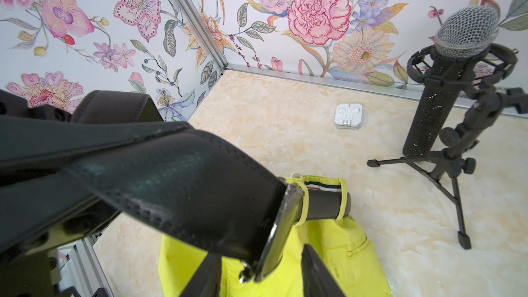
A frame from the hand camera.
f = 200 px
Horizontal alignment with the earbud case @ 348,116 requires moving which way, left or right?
Right.
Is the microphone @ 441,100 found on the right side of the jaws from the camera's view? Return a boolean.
True
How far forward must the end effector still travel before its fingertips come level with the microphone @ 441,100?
0.205 meters.
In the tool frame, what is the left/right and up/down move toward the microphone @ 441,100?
Right: 0.245 meters, up: 0.021 meters.
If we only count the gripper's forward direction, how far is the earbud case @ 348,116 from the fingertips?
0.371 meters.
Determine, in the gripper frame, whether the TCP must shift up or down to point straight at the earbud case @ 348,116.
Down.
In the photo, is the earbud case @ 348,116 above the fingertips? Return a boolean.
True.
